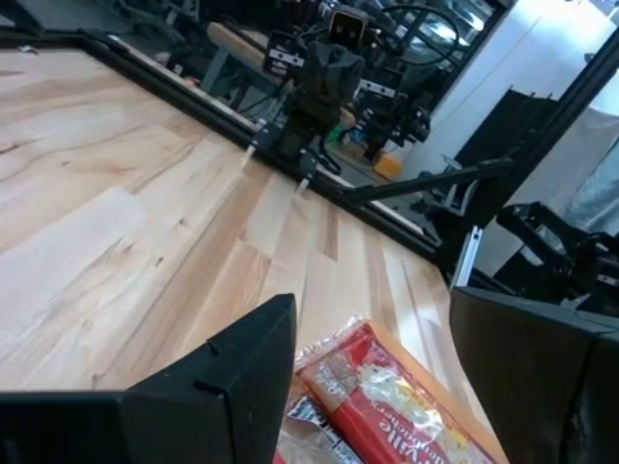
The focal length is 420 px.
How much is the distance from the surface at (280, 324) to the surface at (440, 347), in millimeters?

439 mm

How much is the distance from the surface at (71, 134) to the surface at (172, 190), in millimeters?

112 mm

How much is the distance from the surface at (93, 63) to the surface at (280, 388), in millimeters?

700 mm

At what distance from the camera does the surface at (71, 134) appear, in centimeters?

I'd say 43.9 cm.

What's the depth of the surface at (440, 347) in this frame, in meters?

Approximately 0.483 m.

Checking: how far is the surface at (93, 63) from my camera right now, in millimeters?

644 mm.

